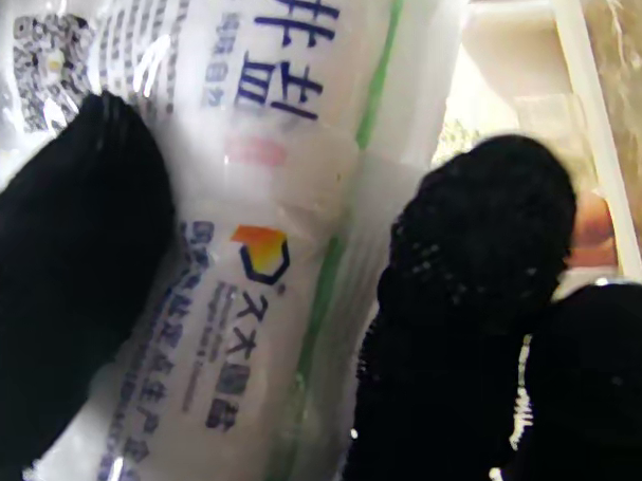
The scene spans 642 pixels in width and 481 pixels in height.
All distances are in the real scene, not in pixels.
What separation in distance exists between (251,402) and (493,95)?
0.854m

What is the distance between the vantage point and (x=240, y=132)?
0.088 meters

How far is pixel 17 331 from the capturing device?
0.066 m

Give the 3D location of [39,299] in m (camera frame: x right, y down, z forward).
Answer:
(-0.036, 0.007, 0.069)

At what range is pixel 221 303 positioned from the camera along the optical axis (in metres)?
0.084

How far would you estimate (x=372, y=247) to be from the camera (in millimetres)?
93

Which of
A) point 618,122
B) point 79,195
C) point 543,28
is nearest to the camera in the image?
point 79,195

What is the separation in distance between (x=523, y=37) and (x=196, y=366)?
3.040 ft

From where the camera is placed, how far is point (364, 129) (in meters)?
0.092

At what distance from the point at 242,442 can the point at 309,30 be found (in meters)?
0.062

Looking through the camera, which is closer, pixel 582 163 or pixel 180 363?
pixel 180 363

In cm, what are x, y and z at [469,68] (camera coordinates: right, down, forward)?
(20.4, -24.6, 91.0)

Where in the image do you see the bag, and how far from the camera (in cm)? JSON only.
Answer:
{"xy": [209, 211], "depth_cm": 8.7}

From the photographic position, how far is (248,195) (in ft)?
0.286

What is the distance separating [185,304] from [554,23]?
0.936 m

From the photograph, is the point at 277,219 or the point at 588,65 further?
the point at 588,65

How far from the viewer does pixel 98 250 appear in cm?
7.7

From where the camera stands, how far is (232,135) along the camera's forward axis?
88 millimetres
